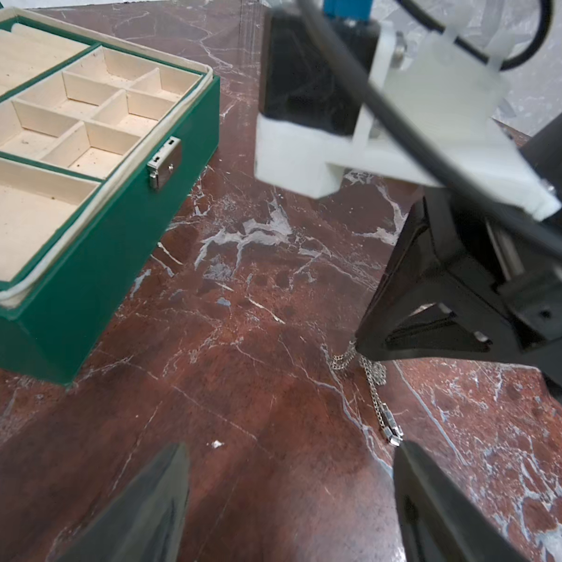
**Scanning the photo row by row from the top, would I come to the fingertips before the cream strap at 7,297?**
No.

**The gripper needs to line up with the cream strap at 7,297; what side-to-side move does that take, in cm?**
9.8 centimeters to the left.

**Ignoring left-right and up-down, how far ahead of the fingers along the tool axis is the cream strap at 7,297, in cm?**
Roughly 3.3 centimeters.

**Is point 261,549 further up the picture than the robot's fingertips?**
No.

